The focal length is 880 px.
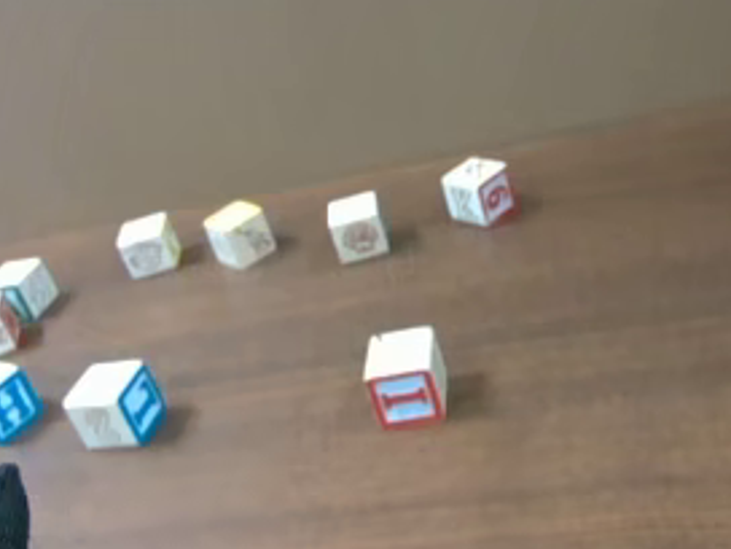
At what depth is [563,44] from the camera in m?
0.571

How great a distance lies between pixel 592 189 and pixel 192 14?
29.9 cm

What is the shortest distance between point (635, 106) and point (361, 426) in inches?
12.70

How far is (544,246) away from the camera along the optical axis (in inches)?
18.96

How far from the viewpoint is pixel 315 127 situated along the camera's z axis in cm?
63.5

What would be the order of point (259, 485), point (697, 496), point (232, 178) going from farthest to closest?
1. point (232, 178)
2. point (259, 485)
3. point (697, 496)

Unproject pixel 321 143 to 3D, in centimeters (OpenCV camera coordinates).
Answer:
(-3.1, -9.6, 64.1)

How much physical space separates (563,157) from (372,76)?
0.145m

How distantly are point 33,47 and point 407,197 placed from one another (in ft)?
0.956

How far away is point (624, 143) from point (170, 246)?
30.8 cm

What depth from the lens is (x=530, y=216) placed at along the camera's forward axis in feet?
1.690

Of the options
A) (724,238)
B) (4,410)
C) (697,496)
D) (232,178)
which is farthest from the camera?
(232,178)

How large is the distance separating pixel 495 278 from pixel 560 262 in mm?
36

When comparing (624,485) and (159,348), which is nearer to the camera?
(624,485)

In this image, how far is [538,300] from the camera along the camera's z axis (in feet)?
1.445

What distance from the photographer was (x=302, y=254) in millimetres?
560

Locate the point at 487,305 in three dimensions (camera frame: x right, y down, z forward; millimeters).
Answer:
(65, 16, 452)

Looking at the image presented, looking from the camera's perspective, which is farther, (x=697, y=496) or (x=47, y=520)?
(x=47, y=520)

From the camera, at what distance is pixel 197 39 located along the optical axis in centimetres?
61.1

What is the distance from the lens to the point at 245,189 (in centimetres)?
67.3

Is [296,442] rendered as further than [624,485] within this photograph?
Yes

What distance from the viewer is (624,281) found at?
432 millimetres

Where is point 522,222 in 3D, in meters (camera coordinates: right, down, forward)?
(0.094, -0.031, 0.512)
